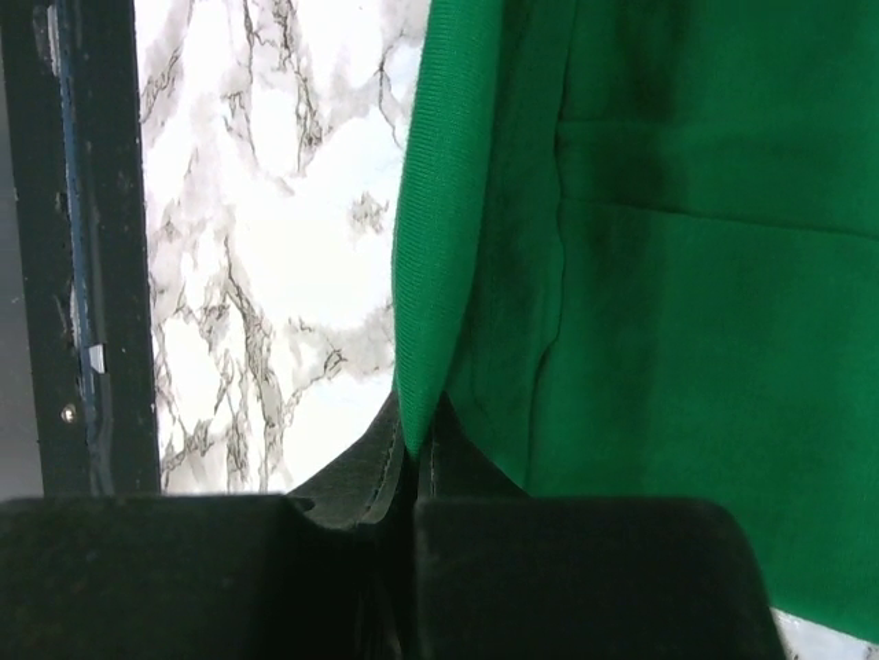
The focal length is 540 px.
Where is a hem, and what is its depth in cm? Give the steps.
Pixel: (440, 275)
Opposite edges: (396, 219), (479, 230)
Size in pixels = √((479 − 396)² + (230 − 219)²) = 84 px
Actual size ≈ 1.7 cm
Distance = focal length × actual size ÷ size in pixels = 540 × 1.7 ÷ 84 = 10.9 cm
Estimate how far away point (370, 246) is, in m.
0.204
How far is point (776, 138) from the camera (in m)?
0.131
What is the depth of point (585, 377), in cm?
16.1
